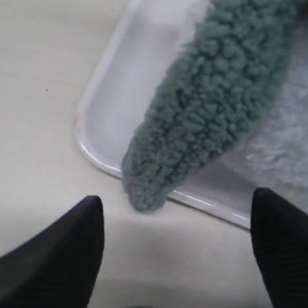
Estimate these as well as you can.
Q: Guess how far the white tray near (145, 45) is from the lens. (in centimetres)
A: 21.3
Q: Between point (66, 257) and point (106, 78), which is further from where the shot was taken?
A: point (106, 78)
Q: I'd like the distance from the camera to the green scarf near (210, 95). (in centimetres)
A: 10.0
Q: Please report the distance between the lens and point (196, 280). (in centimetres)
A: 18.2
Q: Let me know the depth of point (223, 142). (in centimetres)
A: 11.2
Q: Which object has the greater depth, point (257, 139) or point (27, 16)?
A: point (27, 16)
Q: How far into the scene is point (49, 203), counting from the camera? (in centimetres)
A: 18.6
